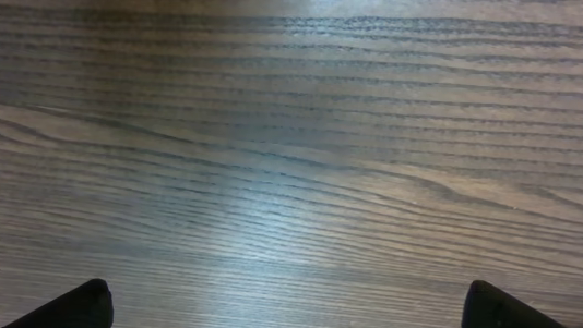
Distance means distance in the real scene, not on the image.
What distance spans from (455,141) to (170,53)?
5.36 inches

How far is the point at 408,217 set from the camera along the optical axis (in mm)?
193

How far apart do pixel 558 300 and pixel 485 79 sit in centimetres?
17.5

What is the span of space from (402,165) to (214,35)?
10.6 cm

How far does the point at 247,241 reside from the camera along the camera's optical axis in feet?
0.633

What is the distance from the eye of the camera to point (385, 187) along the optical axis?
18.3 cm

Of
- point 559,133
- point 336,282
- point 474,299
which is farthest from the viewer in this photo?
point 336,282

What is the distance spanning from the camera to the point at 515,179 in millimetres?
186

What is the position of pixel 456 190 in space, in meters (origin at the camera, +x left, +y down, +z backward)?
(-0.087, 0.014, -0.187)

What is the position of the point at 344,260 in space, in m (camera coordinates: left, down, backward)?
(-0.031, 0.056, -0.205)

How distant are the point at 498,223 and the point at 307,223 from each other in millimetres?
108

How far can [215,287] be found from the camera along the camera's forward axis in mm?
208

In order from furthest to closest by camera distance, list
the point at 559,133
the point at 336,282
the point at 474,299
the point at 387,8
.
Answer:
the point at 336,282, the point at 559,133, the point at 387,8, the point at 474,299

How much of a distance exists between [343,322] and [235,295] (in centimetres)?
7.5

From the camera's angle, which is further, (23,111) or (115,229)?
(115,229)

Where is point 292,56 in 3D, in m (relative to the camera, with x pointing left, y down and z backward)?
(0.000, -0.045, -0.149)

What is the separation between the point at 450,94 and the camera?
16.2 centimetres

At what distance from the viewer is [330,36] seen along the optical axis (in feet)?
0.481

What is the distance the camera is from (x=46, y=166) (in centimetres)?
16.4

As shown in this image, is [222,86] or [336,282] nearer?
[222,86]

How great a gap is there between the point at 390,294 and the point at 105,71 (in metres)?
0.199

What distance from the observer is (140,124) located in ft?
0.519

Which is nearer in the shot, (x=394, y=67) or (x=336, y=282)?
(x=394, y=67)
